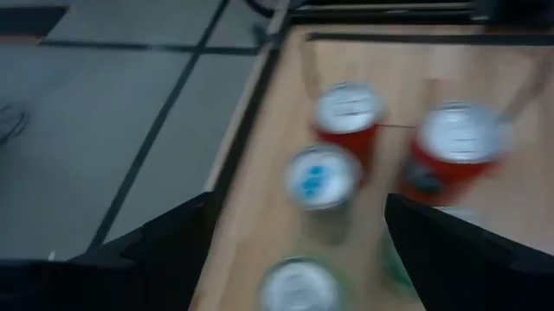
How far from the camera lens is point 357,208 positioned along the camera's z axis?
1.010 ft

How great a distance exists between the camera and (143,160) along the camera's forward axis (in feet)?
4.737

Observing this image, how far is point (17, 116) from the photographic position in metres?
1.852

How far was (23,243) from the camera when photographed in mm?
1382

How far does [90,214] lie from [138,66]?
976mm

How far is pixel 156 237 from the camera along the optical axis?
0.223ft

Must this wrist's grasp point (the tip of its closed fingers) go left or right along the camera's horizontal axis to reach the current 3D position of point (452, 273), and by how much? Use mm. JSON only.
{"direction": "right", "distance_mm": 35}

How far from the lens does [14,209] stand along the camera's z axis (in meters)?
1.501

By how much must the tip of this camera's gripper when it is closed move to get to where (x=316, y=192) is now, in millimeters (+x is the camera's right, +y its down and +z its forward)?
(15, 4, 79)

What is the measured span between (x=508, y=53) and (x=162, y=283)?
1.711 ft

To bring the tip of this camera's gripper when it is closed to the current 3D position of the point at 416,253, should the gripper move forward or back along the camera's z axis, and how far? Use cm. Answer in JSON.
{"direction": "back", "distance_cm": 2.2}

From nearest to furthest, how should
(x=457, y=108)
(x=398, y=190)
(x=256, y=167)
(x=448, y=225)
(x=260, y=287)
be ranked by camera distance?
1. (x=448, y=225)
2. (x=457, y=108)
3. (x=398, y=190)
4. (x=260, y=287)
5. (x=256, y=167)

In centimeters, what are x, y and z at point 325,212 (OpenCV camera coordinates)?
(3.2, 3.8, 19.2)

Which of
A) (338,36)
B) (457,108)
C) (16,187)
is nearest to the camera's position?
(457,108)

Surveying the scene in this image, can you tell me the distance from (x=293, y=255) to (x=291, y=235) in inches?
0.97

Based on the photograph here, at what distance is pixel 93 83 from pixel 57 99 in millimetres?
270

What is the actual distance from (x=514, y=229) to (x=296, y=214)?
0.244 meters

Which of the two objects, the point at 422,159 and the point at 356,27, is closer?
the point at 422,159

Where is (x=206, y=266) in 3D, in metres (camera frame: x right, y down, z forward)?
(-0.095, 0.142, 0.365)

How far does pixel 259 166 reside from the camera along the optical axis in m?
0.414

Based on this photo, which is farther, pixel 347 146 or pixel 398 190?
pixel 398 190

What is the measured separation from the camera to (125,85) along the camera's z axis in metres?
1.750

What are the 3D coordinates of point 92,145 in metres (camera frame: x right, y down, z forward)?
(-1.061, -0.072, 1.578)

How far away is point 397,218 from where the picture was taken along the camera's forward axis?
0.323ft

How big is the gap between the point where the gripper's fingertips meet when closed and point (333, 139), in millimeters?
130

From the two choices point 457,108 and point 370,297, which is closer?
point 457,108

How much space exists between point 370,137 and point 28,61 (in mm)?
2809
